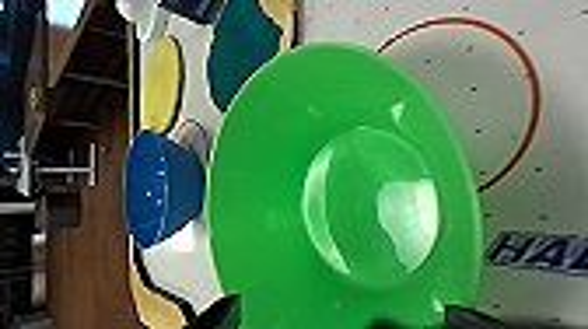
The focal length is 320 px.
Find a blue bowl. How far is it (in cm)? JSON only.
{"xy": [173, 187], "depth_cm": 36.4}
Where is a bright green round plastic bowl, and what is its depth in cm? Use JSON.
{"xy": [344, 208], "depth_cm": 23.6}
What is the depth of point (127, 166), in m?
0.46
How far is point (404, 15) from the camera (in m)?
0.22
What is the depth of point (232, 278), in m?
0.23
